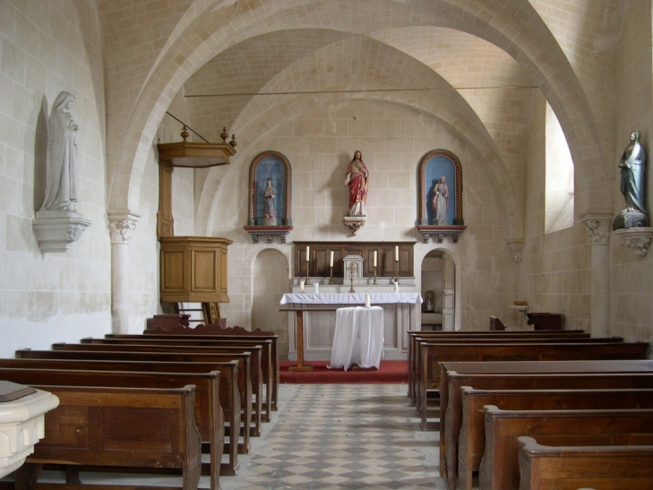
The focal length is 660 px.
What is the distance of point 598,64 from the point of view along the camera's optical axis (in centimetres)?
897

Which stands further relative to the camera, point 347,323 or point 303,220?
point 303,220

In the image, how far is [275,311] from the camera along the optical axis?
1488 centimetres

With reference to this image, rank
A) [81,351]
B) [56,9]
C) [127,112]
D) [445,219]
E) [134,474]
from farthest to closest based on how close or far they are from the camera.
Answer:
[445,219] > [127,112] > [56,9] > [81,351] > [134,474]

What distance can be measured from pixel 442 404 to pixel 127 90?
659cm

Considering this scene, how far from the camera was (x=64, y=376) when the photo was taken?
524 cm

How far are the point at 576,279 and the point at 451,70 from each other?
4957 mm

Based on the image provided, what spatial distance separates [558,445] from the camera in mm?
3876

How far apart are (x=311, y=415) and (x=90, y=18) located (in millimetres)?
6087

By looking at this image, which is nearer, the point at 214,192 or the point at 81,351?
the point at 81,351

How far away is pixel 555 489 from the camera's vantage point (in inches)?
122

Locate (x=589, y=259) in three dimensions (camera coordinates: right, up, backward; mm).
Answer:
(3960, -216, -9974)

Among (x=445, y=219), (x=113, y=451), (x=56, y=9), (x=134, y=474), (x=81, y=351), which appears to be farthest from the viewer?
(x=445, y=219)

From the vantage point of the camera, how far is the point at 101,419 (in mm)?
4411

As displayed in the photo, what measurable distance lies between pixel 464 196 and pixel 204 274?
6.39 metres

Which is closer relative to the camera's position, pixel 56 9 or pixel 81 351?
pixel 81 351

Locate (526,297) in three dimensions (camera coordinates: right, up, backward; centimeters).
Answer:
(414, -109, -1373)

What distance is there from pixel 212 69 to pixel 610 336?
8.59m

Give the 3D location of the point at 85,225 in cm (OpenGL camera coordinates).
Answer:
(-272, 22, -750)

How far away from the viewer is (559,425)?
387 centimetres

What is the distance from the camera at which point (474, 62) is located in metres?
12.8

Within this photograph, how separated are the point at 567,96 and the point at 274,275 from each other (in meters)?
7.74

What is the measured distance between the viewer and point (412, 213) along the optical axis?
48.4 ft
